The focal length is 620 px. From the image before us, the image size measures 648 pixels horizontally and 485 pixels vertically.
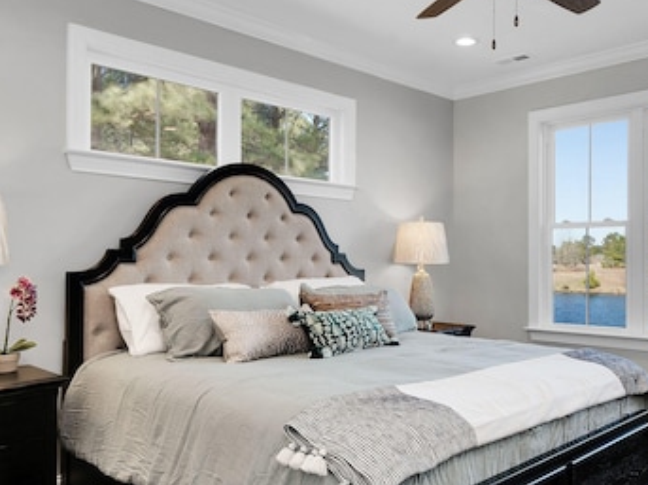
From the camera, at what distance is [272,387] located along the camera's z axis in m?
2.21

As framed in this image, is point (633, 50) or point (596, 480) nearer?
point (596, 480)

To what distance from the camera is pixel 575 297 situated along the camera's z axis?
15.1 ft

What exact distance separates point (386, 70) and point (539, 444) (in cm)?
339

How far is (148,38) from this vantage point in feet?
11.9

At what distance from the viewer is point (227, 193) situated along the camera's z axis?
3776 mm

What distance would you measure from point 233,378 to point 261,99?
226 centimetres

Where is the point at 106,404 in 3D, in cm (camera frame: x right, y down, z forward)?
(-92, 70, 283)

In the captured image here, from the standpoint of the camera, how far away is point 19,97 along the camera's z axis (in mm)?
3194

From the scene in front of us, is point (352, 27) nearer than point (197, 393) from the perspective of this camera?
No

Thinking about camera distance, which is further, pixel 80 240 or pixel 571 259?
pixel 571 259

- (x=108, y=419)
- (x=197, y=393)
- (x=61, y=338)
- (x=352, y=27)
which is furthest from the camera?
(x=352, y=27)

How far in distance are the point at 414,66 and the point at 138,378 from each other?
3.22 meters

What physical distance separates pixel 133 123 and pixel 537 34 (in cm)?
259

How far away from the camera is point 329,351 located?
2.97 meters

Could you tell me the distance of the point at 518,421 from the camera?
2.03 meters

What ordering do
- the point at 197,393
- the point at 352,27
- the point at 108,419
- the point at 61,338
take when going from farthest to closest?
the point at 352,27
the point at 61,338
the point at 108,419
the point at 197,393

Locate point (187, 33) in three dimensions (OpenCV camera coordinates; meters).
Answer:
(-0.77, -1.21, 3.77)

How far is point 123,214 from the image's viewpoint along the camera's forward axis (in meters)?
3.51

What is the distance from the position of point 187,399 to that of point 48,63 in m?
1.92

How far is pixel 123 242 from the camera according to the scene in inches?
135

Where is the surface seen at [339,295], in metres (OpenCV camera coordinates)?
(0.10, 0.30, 3.49)

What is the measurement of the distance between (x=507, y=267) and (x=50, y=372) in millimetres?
3384
